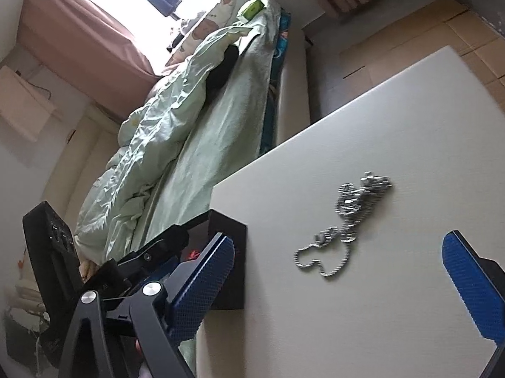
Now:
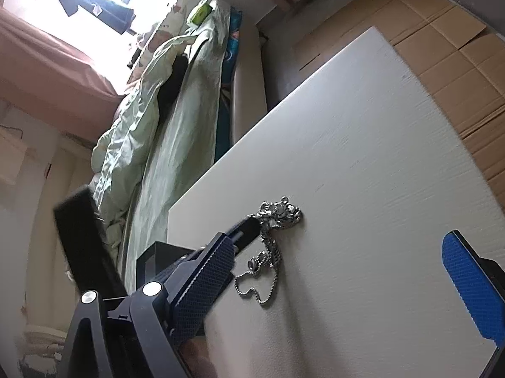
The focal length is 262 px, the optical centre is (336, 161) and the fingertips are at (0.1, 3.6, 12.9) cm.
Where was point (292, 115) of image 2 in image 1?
[360, 115]
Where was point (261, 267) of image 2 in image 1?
[329, 241]
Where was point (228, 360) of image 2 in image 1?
[272, 333]
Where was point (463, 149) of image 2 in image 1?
out of view
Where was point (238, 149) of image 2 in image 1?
[300, 138]
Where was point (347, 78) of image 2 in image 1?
[420, 89]
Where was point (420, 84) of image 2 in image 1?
[494, 102]
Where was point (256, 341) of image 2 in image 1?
[311, 313]
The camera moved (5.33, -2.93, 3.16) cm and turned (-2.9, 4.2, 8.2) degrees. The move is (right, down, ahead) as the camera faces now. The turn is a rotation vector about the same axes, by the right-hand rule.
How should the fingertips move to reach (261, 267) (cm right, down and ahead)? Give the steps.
Match in image 1: (329, 241)
Lens distortion: too large to triangulate
Estimated depth ~ 21.6 cm
Right of the camera ~ -6.9 cm
Down from the camera ~ 9.6 cm
From the fingertips = (right, down, depth) - fingertips = (-6.9, 9.6, 21.6) - (0.1, 3.6, 12.9) = (-7.0, 6.0, 8.7) cm
Would the fingertips close on that exact spot? no
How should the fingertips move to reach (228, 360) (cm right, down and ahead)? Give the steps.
Match in image 1: (272, 333)
Lens distortion: too large to triangulate
Estimated depth ~ 19.5 cm
Right of the camera ~ -11.3 cm
Down from the camera ~ 20.9 cm
From the fingertips = (right, down, depth) - fingertips = (-11.3, 20.9, 19.5) - (0.1, 3.6, 12.9) = (-11.4, 17.3, 6.6) cm
Would the fingertips close on that exact spot? no
